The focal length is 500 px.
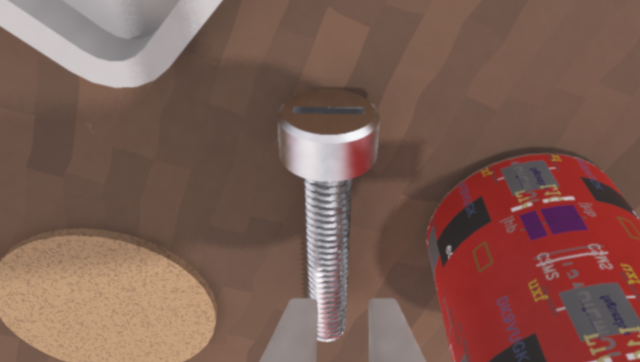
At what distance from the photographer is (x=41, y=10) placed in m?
0.13

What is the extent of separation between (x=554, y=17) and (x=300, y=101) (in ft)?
0.26

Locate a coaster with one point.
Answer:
(103, 300)

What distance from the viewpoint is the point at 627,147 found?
0.17 meters

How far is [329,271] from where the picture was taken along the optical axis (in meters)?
0.18

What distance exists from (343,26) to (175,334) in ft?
0.53

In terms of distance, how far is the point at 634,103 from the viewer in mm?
159

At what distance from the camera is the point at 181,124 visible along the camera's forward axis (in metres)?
0.17

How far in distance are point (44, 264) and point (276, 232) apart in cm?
9.2

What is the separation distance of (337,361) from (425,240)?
0.299 ft

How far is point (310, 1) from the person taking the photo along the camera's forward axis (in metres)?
0.14

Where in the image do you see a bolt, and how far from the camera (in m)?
[328,153], 0.137 m

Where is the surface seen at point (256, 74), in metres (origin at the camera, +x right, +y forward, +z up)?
(-0.020, 0.156, 0.033)

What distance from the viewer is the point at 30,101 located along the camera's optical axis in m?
0.16

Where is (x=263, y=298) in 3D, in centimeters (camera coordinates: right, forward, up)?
(-2.4, 22.2, -5.2)

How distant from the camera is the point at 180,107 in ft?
0.54

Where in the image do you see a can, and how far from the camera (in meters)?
[569,293], 0.123 meters
